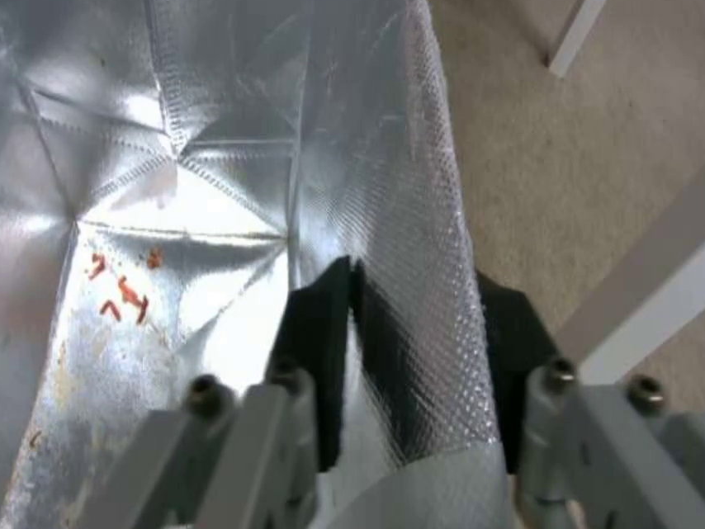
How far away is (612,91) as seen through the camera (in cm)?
71.4

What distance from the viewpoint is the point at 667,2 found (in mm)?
1015

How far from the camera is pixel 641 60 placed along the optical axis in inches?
31.87

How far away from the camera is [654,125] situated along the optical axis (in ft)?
2.245

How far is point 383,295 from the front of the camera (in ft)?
0.359

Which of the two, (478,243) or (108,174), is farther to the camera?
(478,243)

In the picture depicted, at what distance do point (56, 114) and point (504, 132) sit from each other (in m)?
0.523

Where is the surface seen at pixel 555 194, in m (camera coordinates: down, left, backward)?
(-0.071, -0.276, -0.533)

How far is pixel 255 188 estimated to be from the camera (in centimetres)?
32.9

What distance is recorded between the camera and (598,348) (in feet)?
0.818

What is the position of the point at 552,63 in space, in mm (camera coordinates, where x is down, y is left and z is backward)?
(-265, -352, -690)

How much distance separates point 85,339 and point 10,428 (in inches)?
2.38

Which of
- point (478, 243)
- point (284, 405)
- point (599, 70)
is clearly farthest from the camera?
point (599, 70)

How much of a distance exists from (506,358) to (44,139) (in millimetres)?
308

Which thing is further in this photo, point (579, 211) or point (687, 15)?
point (687, 15)

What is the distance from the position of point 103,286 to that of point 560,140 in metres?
0.604

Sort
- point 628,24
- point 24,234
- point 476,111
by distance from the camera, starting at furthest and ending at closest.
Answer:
point 628,24, point 476,111, point 24,234

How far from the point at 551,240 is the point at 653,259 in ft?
0.902

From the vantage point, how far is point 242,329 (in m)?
0.358

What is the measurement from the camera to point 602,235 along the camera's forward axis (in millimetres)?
511

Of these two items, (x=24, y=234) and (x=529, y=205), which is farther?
(x=529, y=205)

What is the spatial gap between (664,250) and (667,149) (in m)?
0.586

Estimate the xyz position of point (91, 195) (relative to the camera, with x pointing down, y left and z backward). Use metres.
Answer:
(-0.041, 0.205, -0.320)
